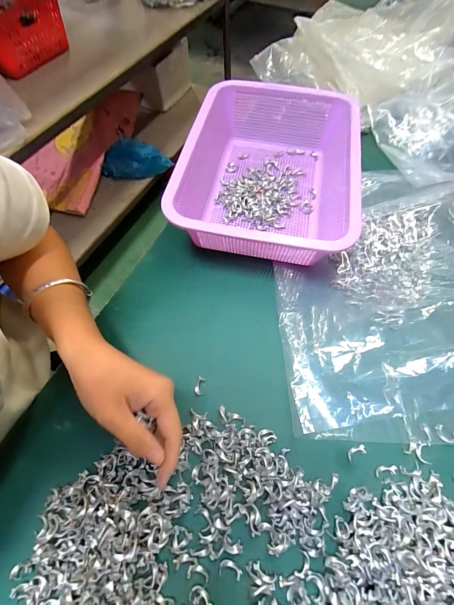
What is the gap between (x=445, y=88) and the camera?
0.475 metres

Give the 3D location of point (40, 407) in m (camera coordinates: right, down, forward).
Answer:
(-0.195, 0.110, 0.295)

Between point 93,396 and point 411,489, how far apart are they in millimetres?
294

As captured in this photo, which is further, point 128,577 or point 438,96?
point 438,96

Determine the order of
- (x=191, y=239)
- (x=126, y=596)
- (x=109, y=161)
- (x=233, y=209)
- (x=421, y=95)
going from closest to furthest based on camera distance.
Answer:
(x=126, y=596), (x=191, y=239), (x=233, y=209), (x=421, y=95), (x=109, y=161)

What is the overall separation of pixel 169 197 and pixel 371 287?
0.267 metres

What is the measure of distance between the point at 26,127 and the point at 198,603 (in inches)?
37.76

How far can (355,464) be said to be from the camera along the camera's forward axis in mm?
271

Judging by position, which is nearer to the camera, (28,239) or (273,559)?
(273,559)

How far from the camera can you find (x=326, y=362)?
0.937 feet

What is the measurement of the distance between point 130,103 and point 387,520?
1.465 meters

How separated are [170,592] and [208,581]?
0.105 ft

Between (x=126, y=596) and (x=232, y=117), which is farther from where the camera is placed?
(x=232, y=117)

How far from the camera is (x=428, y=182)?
43.0 centimetres

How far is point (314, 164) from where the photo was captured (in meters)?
0.466

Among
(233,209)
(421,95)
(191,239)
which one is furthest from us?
(421,95)

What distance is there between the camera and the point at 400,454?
27.2 cm

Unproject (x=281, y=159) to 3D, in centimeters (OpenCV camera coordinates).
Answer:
(8.9, -23.3, 45.9)

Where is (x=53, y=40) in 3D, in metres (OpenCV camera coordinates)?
(-0.568, -0.860, 0.925)

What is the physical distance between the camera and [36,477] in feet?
0.880

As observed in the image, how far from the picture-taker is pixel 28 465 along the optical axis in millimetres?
273

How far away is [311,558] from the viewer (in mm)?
238

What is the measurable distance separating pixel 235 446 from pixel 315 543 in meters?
0.100
